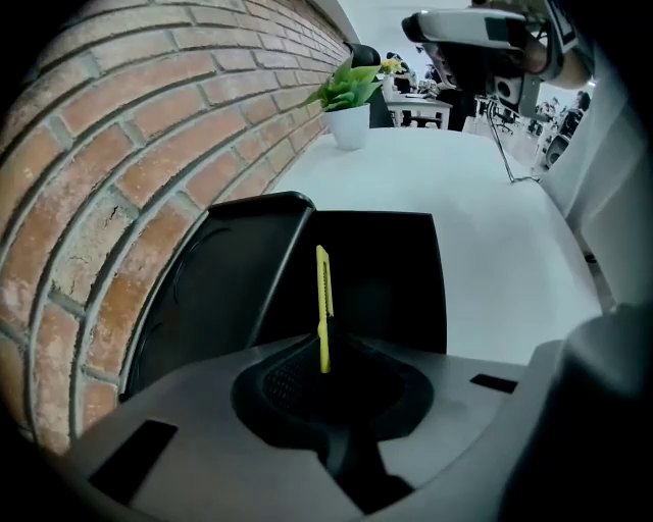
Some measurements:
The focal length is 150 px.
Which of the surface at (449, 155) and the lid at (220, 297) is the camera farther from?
surface at (449, 155)

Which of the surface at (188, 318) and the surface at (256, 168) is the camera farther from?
surface at (256, 168)

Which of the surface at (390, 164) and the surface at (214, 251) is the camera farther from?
surface at (390, 164)

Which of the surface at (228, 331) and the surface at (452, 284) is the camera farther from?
surface at (452, 284)

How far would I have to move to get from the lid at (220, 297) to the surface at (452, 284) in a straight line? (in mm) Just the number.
202

